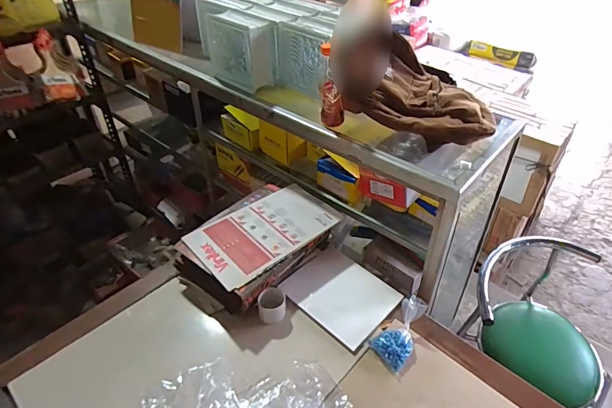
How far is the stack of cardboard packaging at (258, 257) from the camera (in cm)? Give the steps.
Edges: (197, 286), (310, 196)
Physical size ~ 37.6 cm
Apparent size = sqrt((310 - 197)**2 + (286 - 196)**2) = 144 px
Focal length ~ 390 px
Distance from the camera = focal length * physical size / apparent size = 390 * 37.6 / 144 = 101.8 cm
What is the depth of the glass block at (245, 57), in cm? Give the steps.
Edges: (241, 13), (241, 89)
Physical size ~ 22.0 cm
Apparent size = 89 - 13 = 76 px
Distance from the camera = focal length * physical size / apparent size = 390 * 22.0 / 76 = 112.9 cm
